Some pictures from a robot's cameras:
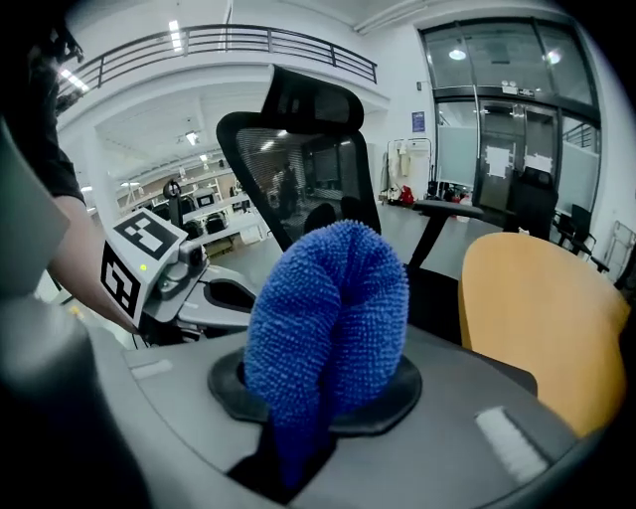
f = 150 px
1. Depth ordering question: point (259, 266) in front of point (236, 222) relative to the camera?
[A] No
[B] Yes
B
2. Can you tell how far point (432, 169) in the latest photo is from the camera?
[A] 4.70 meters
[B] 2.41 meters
B
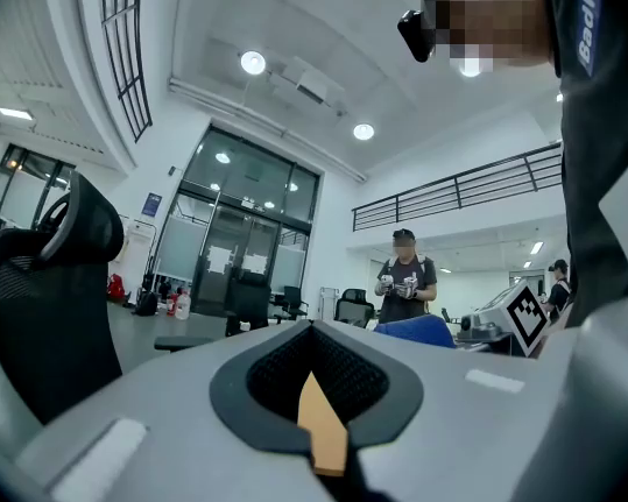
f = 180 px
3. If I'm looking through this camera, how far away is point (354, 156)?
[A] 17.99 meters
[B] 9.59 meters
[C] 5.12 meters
C
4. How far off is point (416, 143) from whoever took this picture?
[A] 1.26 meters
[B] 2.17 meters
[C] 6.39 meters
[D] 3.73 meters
D
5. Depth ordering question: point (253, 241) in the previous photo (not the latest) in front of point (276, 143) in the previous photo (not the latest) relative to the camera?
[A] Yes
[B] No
B
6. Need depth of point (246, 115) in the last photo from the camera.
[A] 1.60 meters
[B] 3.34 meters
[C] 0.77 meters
B
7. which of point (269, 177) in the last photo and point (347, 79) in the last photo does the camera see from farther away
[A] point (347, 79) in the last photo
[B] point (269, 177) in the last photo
B
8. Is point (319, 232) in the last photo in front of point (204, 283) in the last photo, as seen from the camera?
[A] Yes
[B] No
B
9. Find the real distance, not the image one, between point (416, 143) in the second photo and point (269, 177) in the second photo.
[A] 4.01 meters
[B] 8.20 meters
A
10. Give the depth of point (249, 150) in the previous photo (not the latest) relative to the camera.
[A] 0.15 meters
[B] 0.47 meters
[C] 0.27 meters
C
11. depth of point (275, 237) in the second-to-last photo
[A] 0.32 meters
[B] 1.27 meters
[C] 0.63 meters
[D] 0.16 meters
A
